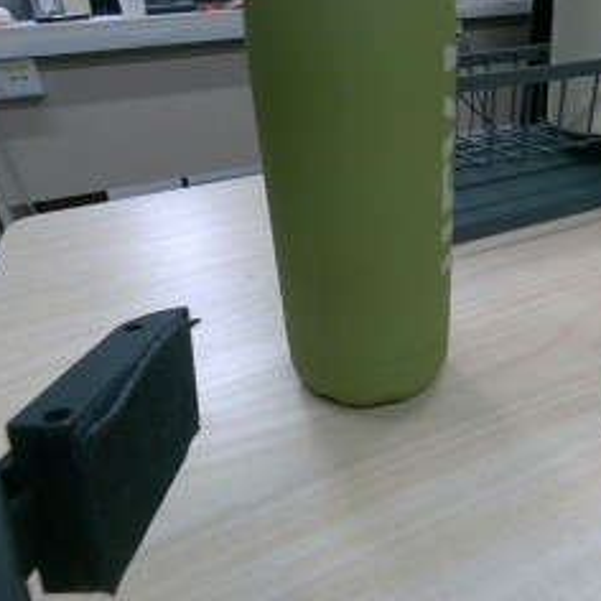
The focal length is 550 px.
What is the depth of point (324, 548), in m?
0.176
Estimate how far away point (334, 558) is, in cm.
17.2
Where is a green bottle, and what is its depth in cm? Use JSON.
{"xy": [350, 47], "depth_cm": 16.0}
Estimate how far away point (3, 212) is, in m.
1.450
